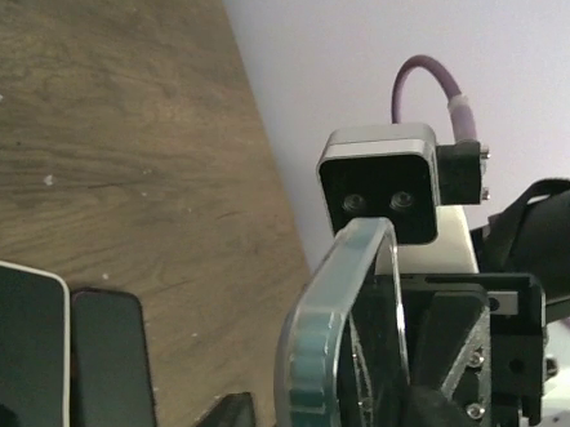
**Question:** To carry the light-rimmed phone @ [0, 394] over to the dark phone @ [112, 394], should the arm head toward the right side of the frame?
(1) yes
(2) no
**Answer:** (1)

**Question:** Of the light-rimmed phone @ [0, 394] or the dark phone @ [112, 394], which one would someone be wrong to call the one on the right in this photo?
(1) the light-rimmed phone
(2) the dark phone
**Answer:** (1)

